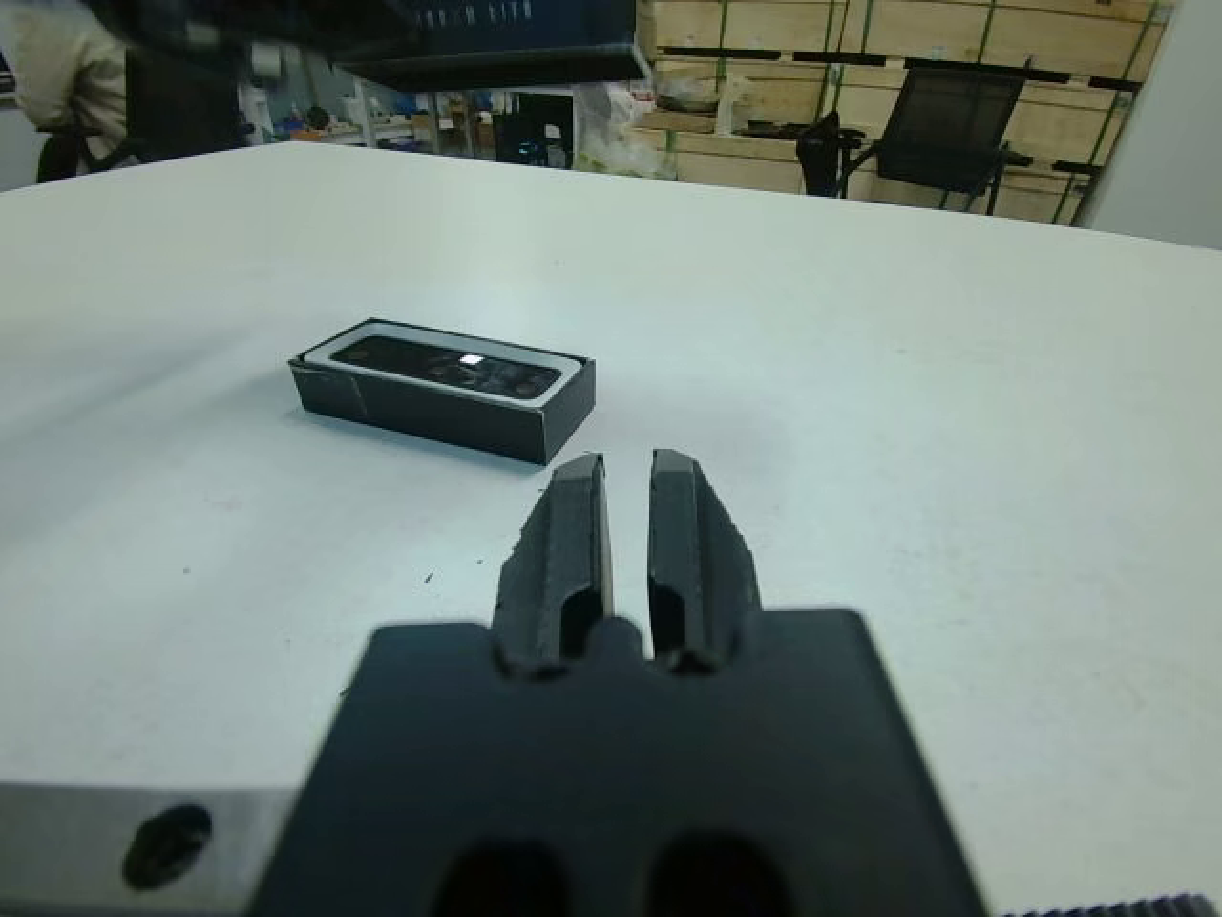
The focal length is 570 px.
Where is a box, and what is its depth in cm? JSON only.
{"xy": [464, 390], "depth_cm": 20.9}
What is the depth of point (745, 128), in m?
2.408
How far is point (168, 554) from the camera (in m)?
0.167
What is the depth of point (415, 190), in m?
0.582
